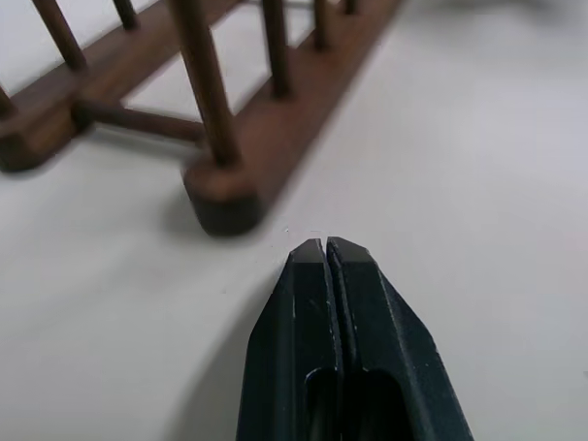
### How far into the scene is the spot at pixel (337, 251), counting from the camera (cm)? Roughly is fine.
9

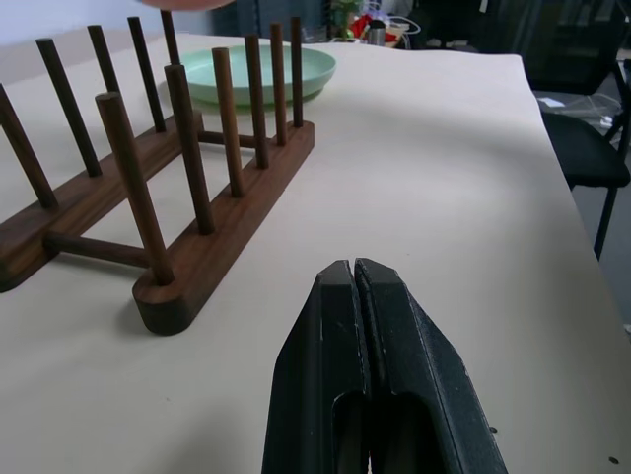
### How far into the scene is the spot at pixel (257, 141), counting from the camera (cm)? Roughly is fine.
24

